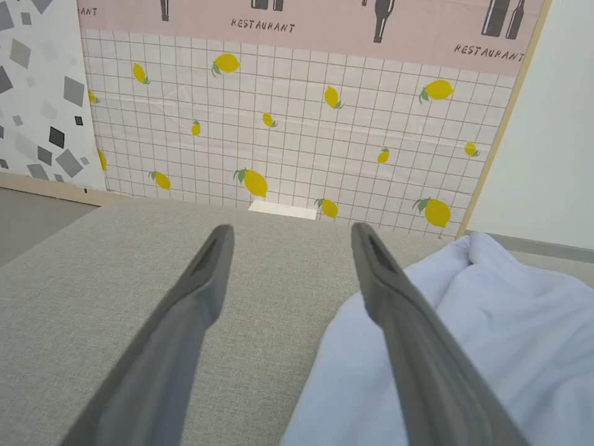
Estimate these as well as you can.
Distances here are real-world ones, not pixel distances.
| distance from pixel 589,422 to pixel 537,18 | 90 centimeters |
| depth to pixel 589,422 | 22 centimeters |
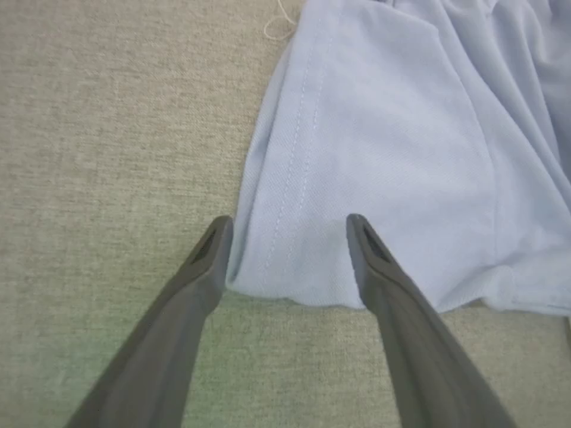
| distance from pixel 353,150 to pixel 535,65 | 14 centimeters |
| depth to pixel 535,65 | 17 centimeters |
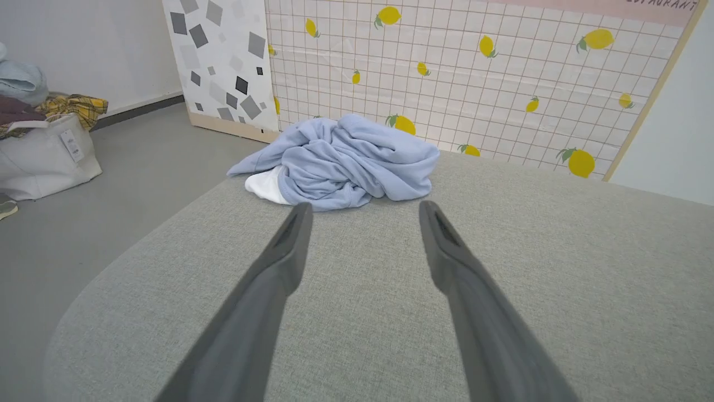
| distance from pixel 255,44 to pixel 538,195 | 112 centimeters |
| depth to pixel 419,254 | 28 centimeters |
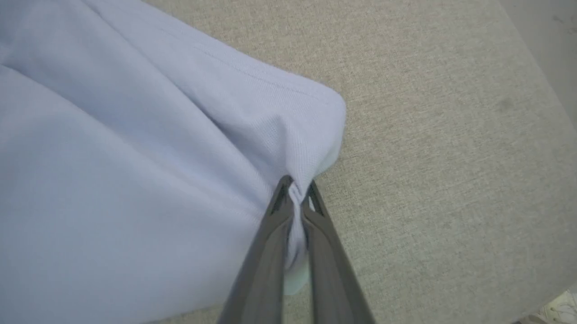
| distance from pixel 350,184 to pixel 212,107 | 9 centimeters |
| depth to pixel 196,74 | 13 centimeters |
